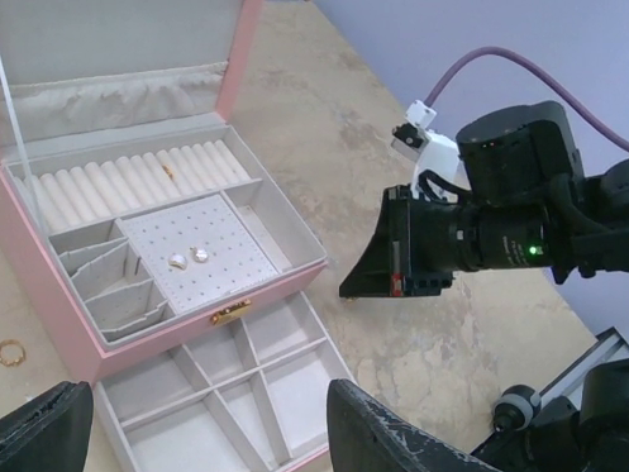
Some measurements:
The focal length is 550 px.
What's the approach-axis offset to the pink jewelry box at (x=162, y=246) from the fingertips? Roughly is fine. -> 241 mm
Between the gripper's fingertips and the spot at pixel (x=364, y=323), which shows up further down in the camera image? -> The gripper's fingertips
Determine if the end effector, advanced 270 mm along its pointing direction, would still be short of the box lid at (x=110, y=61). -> Yes
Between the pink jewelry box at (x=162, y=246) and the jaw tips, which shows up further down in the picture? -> The jaw tips
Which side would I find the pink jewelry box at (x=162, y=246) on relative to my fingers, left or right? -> Left
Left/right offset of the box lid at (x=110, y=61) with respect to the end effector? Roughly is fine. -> 90 mm left
